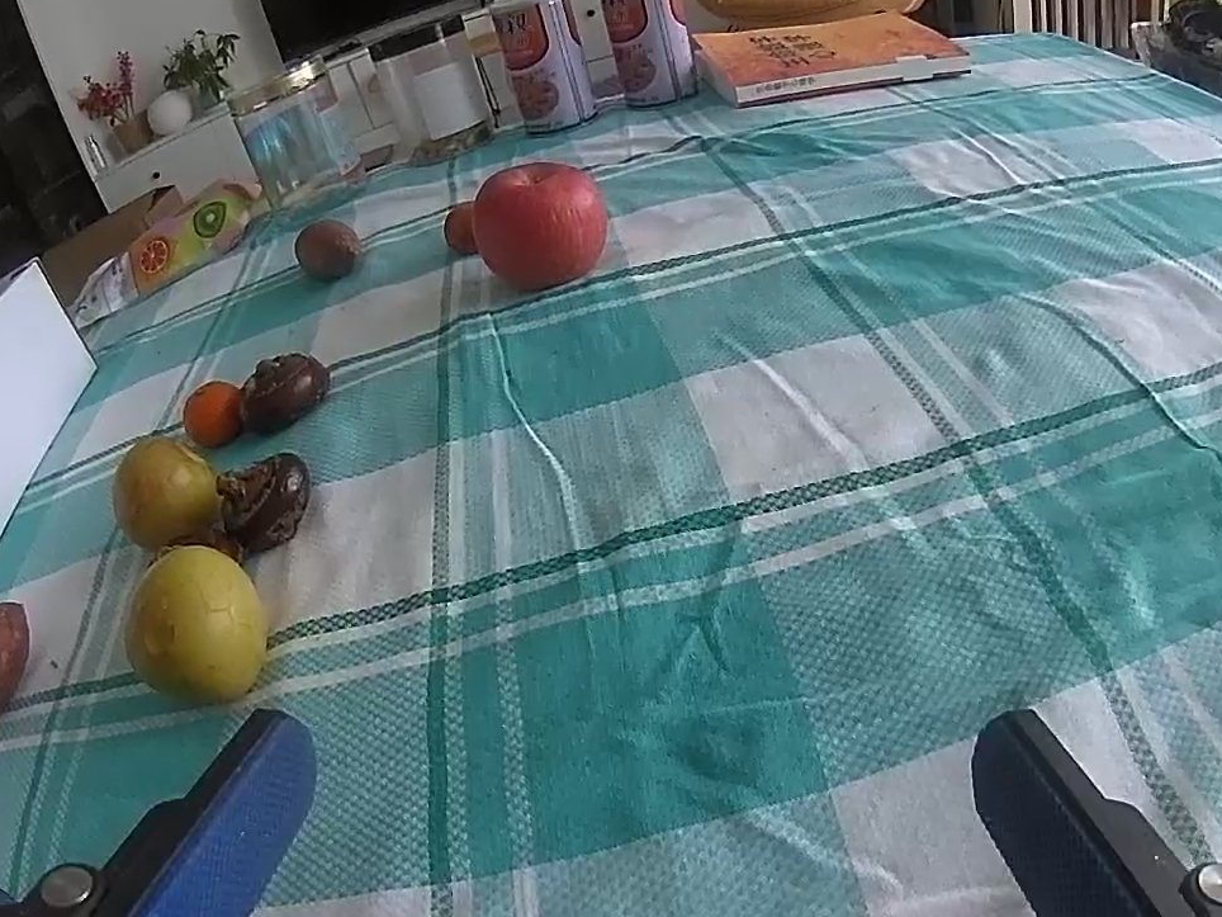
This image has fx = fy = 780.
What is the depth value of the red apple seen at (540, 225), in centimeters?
About 35.3 centimeters.
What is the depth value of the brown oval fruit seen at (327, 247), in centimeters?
About 44.4 centimeters.
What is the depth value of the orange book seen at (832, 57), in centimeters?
About 54.2 centimeters.
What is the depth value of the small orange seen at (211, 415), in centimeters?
About 33.8 centimeters.
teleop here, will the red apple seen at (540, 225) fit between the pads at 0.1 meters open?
Yes.
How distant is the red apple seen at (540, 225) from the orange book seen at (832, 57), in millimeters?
They're about 352 millimeters apart.
